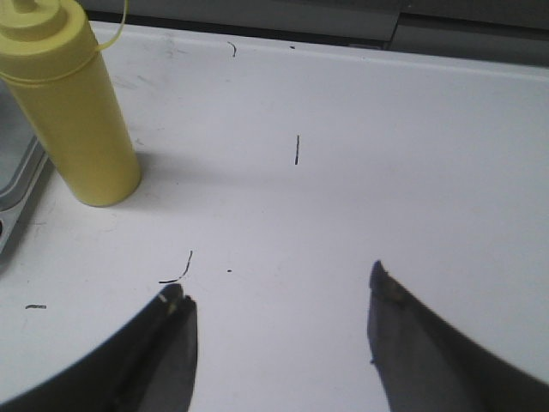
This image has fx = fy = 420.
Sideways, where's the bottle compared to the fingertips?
Left 13.3 centimetres
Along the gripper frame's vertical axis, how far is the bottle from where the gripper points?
Up 5.0 centimetres
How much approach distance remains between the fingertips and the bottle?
16.4 centimetres
